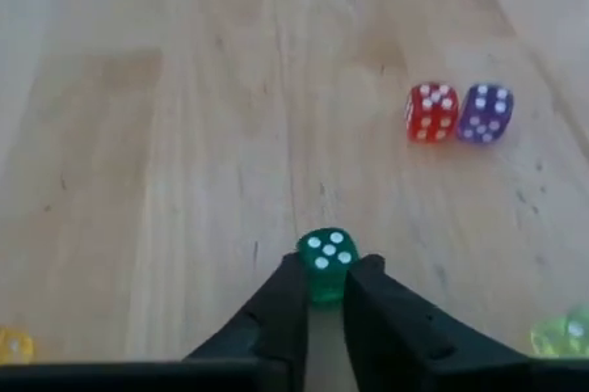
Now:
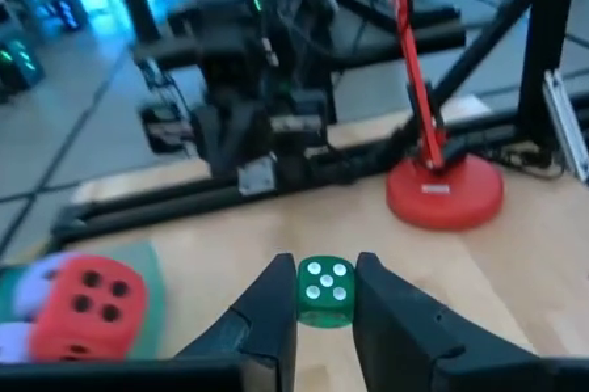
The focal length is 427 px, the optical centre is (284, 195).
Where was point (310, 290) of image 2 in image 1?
moved
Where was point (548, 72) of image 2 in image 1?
out of view
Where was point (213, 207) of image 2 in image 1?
out of view
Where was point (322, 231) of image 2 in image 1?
out of view
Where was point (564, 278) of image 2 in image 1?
out of view
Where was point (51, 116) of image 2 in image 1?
out of view
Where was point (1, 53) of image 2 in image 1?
out of view
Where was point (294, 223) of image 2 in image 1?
out of view
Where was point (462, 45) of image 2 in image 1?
out of view
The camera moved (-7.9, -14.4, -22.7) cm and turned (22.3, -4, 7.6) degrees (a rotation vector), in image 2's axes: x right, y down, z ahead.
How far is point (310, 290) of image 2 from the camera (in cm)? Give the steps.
Same point in image 1: it moved, so can't triangulate
Estimated depth ≈ 9.7 cm
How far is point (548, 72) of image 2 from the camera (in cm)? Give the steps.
Same point in image 1: out of view, so can't triangulate
Estimated depth ≈ 56.6 cm
